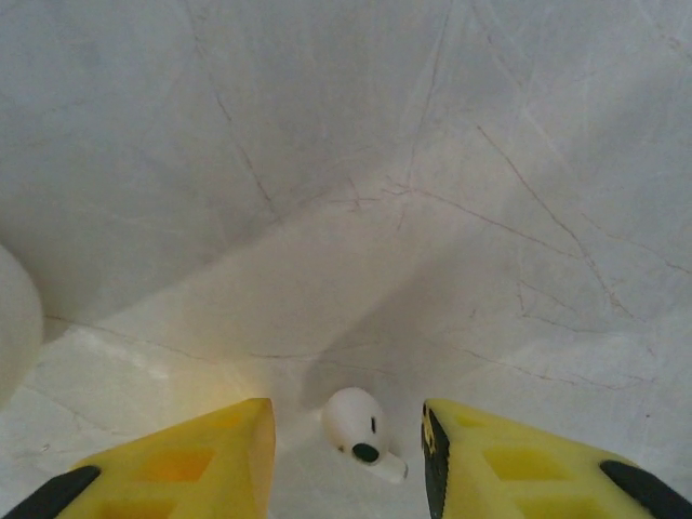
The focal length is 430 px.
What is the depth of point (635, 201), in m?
0.09
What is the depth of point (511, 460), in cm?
7.0
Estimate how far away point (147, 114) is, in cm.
6.9
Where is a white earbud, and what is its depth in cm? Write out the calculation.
Location: (354, 422)
Edge pixels: (338, 449), (387, 428)
Size in pixels = √((387 - 338)² + (449 - 428)²) = 53 px
Physical size ≈ 1.1 cm
Depth = focal length · physical size / size in pixels = 430 · 1.1 / 53 = 8.9 cm
